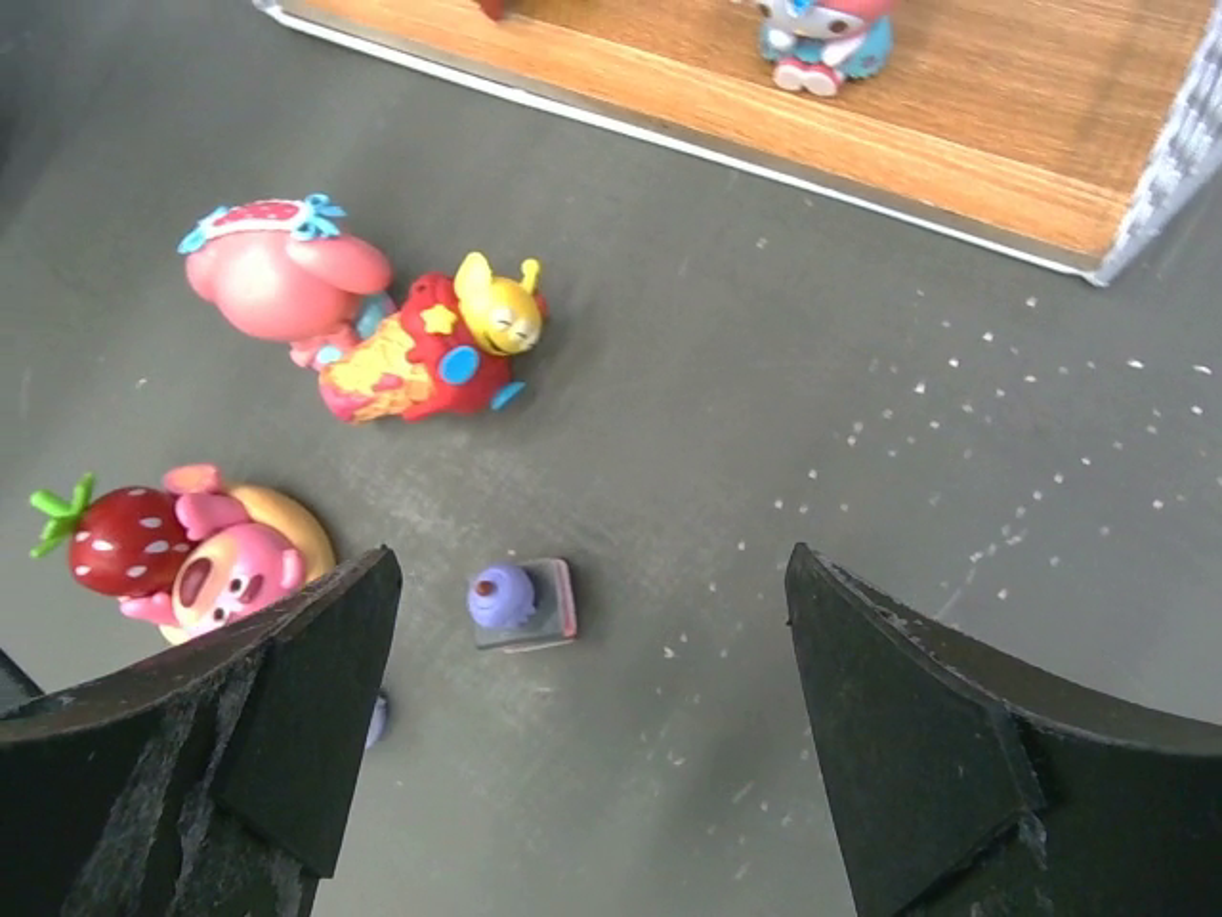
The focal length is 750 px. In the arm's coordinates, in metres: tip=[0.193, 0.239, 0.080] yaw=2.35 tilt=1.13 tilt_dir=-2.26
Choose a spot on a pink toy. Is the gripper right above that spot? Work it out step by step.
Pink toy: at (294, 281)
Going straight down, the gripper lands at: (646, 592)
Offset right in the image ≈ -0.087 m
Offset up in the image ≈ 0.081 m
Image right, in the arm's axes = (cos(yaw), sin(yaw)) = (cos(2.35), sin(2.35)) = (-0.703, 0.711)
Image up, in the arm's axes = (-sin(yaw), cos(yaw)) = (-0.711, -0.703)
Move = offset right × image right + offset up × image up = -0.087 × (-0.703, 0.711) + 0.081 × (-0.711, -0.703) = (0.004, -0.119) m
Goal = tip + move = (0.193, 0.239) + (0.004, -0.119) = (0.197, 0.120) m
Length of the move = √(0.004² + (-0.119)²) = 0.119 m
Lined up (within 0.02 m)? 0.119 ≥ 0.02, so no
